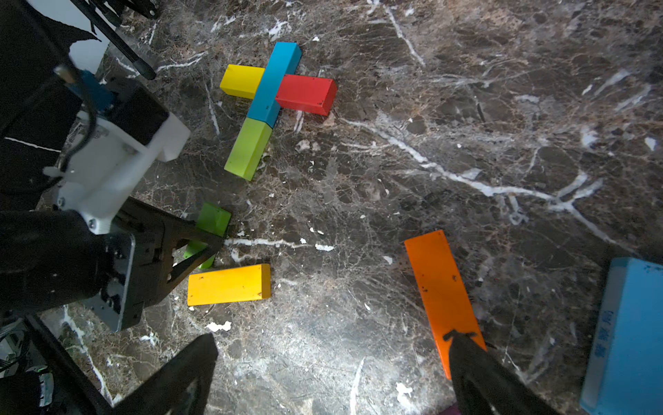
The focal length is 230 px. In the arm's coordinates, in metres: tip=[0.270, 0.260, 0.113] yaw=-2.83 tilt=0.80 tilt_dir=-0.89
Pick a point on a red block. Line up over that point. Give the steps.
Red block: pixel (307, 94)
Where the gripper would land: (373, 315)
Error right in the picture: about -0.055 m
Error up in the picture: about 0.195 m
Picture right, in the arm's axes = (cos(yaw), sin(yaw)) = (cos(-2.83), sin(-2.83)) = (-0.952, -0.307)
Picture up, in the arm's axes = (-sin(yaw), cos(yaw)) = (0.307, -0.952)
Move = error right * picture right + error up * picture up = -0.055 * (-0.952, -0.307) + 0.195 * (0.307, -0.952) = (0.112, -0.169) m
Goal = tip + move = (0.270, 0.260) + (0.112, -0.169) = (0.382, 0.091) m
Distance to move = sqrt(0.112^2 + (-0.169)^2) = 0.203 m
Lined up already (within 0.02 m)? 0.203 >= 0.02, so no
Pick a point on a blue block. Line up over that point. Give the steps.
Blue block: pixel (286, 54)
Where the gripper would land: (373, 315)
Error right in the picture: about -0.081 m
Error up in the picture: about 0.250 m
Picture right, in the arm's axes = (cos(yaw), sin(yaw)) = (cos(-2.83), sin(-2.83)) = (-0.952, -0.307)
Picture up, in the arm's axes = (-sin(yaw), cos(yaw)) = (0.307, -0.952)
Move = error right * picture right + error up * picture up = -0.081 * (-0.952, -0.307) + 0.250 * (0.307, -0.952) = (0.154, -0.213) m
Goal = tip + move = (0.270, 0.260) + (0.154, -0.213) = (0.424, 0.047) m
Distance to move = sqrt(0.154^2 + (-0.213)^2) = 0.263 m
Lined up already (within 0.02 m)? 0.263 >= 0.02, so no
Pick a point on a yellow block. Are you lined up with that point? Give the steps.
Yellow block: pixel (238, 284)
Where the gripper would land: (373, 315)
Error right in the picture: about -0.124 m
Error up in the picture: about 0.021 m
Picture right, in the arm's axes = (cos(yaw), sin(yaw)) = (cos(-2.83), sin(-2.83)) = (-0.952, -0.307)
Picture up, in the arm's axes = (-sin(yaw), cos(yaw)) = (0.307, -0.952)
Move = error right * picture right + error up * picture up = -0.124 * (-0.952, -0.307) + 0.021 * (0.307, -0.952) = (0.124, 0.018) m
Goal = tip + move = (0.270, 0.260) + (0.124, 0.018) = (0.394, 0.278) m
Distance to move = sqrt(0.124^2 + 0.018^2) = 0.125 m
Lined up (within 0.02 m)? 0.125 >= 0.02, so no
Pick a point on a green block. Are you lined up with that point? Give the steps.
Green block: pixel (252, 140)
Where the gripper would land: (373, 315)
Error right in the picture: about -0.120 m
Error up in the picture: about 0.159 m
Picture right, in the arm's axes = (cos(yaw), sin(yaw)) = (cos(-2.83), sin(-2.83)) = (-0.952, -0.307)
Picture up, in the arm's axes = (-sin(yaw), cos(yaw)) = (0.307, -0.952)
Move = error right * picture right + error up * picture up = -0.120 * (-0.952, -0.307) + 0.159 * (0.307, -0.952) = (0.163, -0.115) m
Goal = tip + move = (0.270, 0.260) + (0.163, -0.115) = (0.433, 0.145) m
Distance to move = sqrt(0.163^2 + (-0.115)^2) = 0.199 m
Lined up (within 0.02 m)? 0.199 >= 0.02, so no
